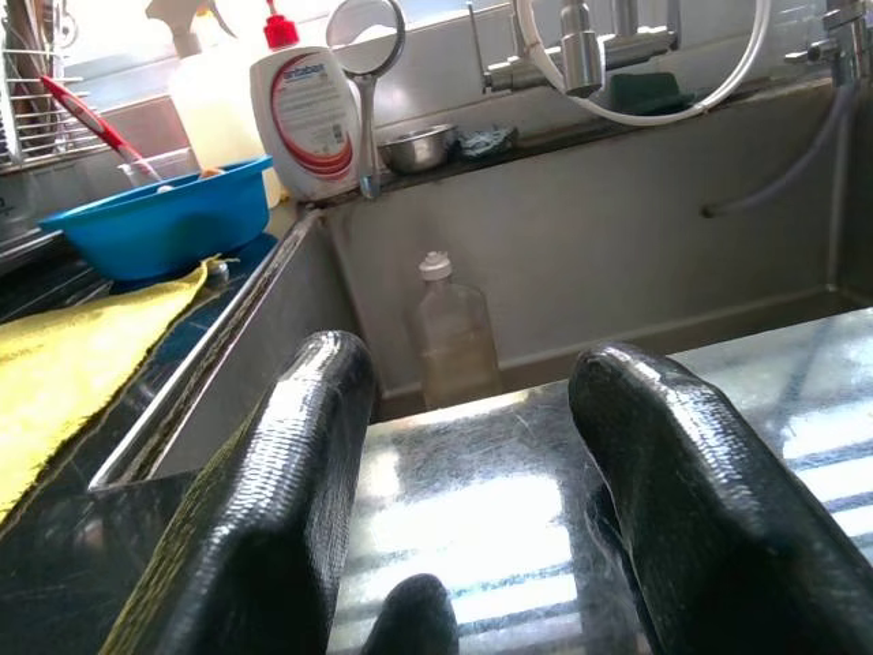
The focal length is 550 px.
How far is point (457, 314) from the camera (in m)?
0.54
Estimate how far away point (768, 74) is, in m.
0.56
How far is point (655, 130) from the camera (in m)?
0.54
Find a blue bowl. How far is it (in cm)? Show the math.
Pixel: (158, 217)
Opposite edges: (82, 255), (264, 194)
Size in the image = √((264 - 82)² + (255 - 194)²) = 192 px
True size ≈ 13.6 cm
Distance = focal length × true size / size in the image = 550 × 13.6 / 192 = 39.0 cm
